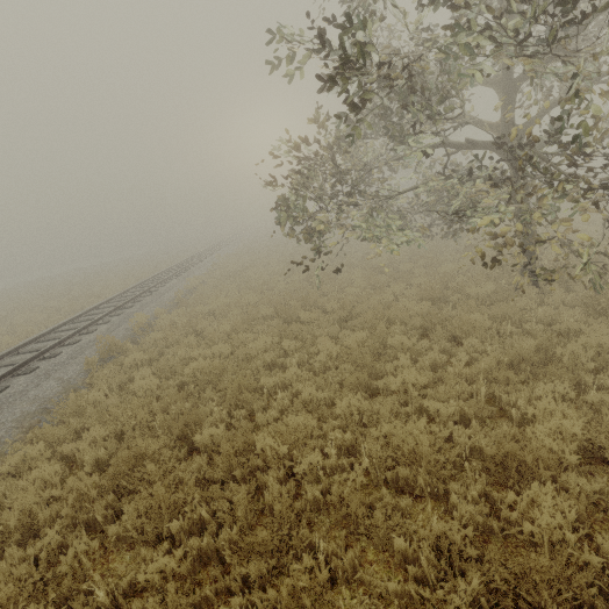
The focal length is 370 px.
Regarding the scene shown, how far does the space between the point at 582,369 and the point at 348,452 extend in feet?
14.2

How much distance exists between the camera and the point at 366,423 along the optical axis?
5918 mm

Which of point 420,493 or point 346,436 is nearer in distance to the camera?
point 420,493

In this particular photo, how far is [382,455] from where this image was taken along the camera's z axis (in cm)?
515

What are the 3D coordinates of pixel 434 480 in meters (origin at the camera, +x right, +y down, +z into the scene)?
(1.59, 2.16, 4.59)

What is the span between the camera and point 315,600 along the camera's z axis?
148 inches

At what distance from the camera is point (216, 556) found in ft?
14.2

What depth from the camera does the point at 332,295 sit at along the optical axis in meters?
13.1

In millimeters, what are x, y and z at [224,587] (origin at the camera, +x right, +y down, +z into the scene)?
(-832, 2962, 3960)

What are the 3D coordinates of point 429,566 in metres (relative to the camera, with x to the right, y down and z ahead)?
(1.18, 2.48, 3.55)

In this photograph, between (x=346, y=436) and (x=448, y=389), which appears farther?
(x=448, y=389)

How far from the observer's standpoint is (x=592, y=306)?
26.9 feet

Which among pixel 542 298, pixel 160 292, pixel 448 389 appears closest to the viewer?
pixel 448 389

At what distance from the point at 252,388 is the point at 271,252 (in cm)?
2138

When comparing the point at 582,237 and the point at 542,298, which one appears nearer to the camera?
the point at 582,237

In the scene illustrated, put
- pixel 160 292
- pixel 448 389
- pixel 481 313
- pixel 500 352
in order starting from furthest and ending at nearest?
1. pixel 160 292
2. pixel 481 313
3. pixel 500 352
4. pixel 448 389

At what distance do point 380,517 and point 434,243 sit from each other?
17699mm

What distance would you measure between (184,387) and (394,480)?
5793 millimetres

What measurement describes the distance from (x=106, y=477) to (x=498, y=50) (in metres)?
8.59

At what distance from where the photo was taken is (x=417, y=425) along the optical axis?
17.1 feet

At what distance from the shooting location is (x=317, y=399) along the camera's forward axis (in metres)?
7.15

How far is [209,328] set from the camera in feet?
39.5

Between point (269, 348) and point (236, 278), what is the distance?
10542mm
